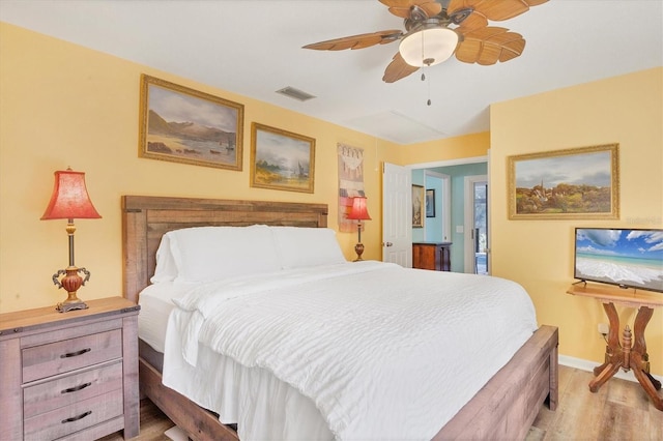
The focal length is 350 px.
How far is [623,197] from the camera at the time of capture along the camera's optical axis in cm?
286

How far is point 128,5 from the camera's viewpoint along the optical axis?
193 cm

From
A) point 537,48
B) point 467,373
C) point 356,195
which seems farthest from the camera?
point 356,195

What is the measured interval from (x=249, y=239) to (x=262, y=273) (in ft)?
1.18

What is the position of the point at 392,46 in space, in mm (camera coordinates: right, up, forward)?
(418, 1203, 2383)

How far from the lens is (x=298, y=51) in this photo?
2.44 metres

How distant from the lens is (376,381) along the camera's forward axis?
3.64 ft

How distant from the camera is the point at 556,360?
2.31 m

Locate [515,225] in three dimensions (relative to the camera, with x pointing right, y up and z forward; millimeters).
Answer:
(1830, -46, 3441)

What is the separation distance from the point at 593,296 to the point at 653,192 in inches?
39.1

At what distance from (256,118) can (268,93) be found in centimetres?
29

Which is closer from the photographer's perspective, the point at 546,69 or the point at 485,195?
the point at 546,69

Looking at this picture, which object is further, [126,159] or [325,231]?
[325,231]

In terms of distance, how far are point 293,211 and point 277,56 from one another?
1595 mm

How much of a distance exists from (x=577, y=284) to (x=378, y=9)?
273 cm

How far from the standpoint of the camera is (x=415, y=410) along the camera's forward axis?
3.87 ft

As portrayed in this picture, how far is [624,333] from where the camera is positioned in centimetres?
258

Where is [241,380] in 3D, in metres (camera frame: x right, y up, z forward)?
(-0.39, -0.69, 1.49)

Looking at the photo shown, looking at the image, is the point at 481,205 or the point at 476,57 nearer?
the point at 476,57

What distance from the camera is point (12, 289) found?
2088 millimetres

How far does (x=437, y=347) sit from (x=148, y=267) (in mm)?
2175

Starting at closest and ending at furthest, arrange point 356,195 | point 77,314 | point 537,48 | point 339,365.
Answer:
point 339,365 → point 77,314 → point 537,48 → point 356,195

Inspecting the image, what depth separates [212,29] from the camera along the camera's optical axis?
2168 millimetres
